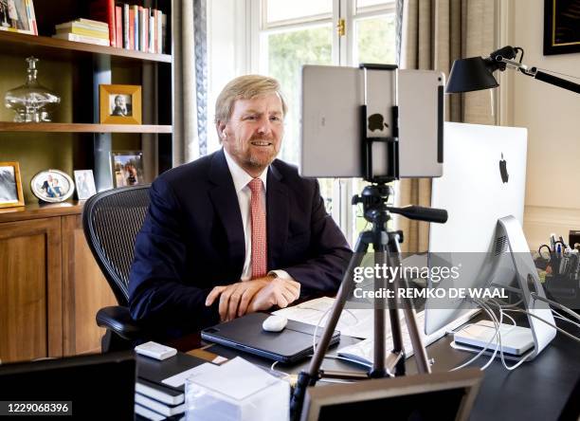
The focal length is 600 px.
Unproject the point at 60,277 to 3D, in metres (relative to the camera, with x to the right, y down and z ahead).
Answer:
(-1.08, 0.31, 2.82)

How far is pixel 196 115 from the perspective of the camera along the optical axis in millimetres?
3631

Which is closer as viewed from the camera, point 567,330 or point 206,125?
point 567,330

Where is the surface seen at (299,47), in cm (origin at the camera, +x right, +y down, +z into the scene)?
(6, -102, 375)

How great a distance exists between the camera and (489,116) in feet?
8.75

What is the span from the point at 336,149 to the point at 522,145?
67cm

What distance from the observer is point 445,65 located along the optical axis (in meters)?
2.77

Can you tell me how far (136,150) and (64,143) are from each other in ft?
1.37

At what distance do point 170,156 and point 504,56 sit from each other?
224 cm

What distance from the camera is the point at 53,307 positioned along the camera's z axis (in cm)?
280

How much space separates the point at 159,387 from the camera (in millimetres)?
995

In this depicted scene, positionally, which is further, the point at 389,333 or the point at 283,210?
the point at 283,210

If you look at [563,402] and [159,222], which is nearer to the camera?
[563,402]

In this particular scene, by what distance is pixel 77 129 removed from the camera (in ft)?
9.69

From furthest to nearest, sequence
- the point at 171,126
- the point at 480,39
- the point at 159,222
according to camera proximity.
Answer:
1. the point at 171,126
2. the point at 480,39
3. the point at 159,222

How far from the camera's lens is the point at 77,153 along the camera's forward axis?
3.32 m

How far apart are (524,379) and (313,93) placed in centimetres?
69

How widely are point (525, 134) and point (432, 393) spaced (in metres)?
0.92

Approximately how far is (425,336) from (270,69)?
2875 mm

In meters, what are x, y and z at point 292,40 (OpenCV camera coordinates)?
(0.01, -1.07, 3.78)

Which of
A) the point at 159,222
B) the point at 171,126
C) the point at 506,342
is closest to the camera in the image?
the point at 506,342

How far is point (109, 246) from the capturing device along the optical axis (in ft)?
6.28

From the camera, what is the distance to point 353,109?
3.04 ft
